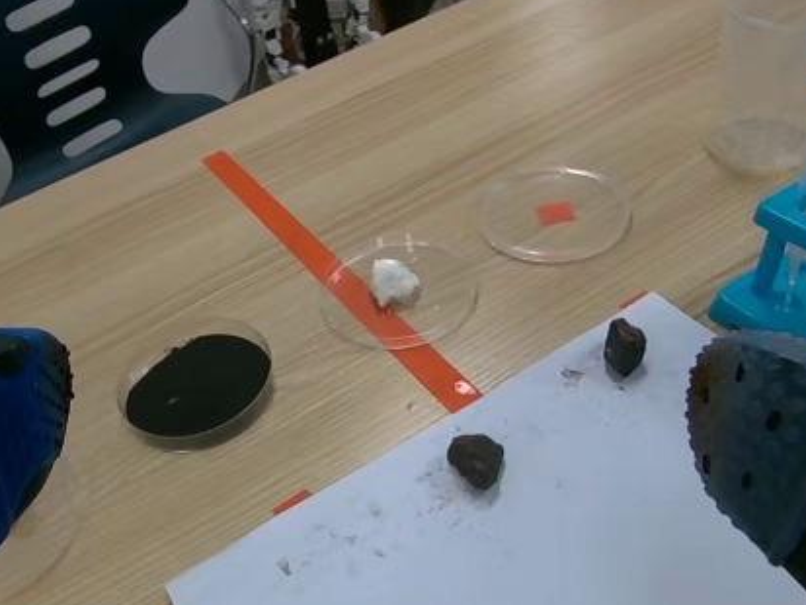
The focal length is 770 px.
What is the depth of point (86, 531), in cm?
37.9
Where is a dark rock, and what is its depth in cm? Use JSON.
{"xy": [475, 457], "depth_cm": 34.9}
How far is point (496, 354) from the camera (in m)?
0.410
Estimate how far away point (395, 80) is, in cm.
63.6
